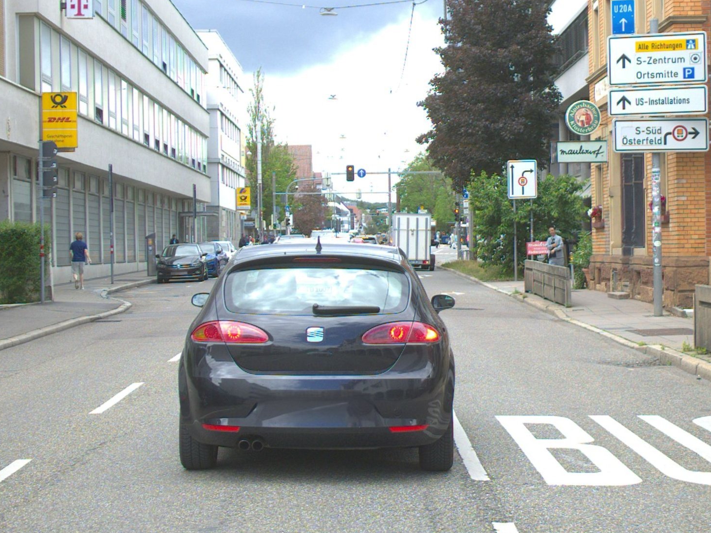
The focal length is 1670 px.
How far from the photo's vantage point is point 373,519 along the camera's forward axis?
355 inches

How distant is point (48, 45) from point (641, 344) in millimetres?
29493

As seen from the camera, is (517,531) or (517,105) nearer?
(517,531)

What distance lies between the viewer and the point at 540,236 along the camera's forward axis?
51831mm

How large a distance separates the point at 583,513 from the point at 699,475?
6.00 feet

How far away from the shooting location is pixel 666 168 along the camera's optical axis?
33.1 m

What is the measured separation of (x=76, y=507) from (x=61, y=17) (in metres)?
41.9

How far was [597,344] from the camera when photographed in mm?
24133

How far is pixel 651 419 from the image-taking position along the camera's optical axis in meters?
14.2

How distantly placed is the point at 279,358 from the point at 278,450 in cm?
54

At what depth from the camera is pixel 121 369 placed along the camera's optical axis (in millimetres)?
20311

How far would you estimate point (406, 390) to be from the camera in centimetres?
963

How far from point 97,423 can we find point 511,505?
217 inches

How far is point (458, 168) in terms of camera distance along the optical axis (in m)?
77.3

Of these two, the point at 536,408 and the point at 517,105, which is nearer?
the point at 536,408

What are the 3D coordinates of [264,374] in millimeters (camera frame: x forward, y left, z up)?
(9620, 523, -616)

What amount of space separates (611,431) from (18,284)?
85.9 feet

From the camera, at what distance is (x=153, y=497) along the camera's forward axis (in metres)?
10.0

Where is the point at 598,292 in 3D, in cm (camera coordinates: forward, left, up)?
(3860, -563, -61)

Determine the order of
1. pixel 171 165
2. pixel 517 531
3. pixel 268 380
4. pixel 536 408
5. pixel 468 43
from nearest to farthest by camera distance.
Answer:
1. pixel 517 531
2. pixel 268 380
3. pixel 536 408
4. pixel 468 43
5. pixel 171 165

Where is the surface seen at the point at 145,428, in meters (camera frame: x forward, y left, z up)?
(13.54, 1.70, -1.30)

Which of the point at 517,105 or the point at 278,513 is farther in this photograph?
the point at 517,105

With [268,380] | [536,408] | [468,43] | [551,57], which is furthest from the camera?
[468,43]
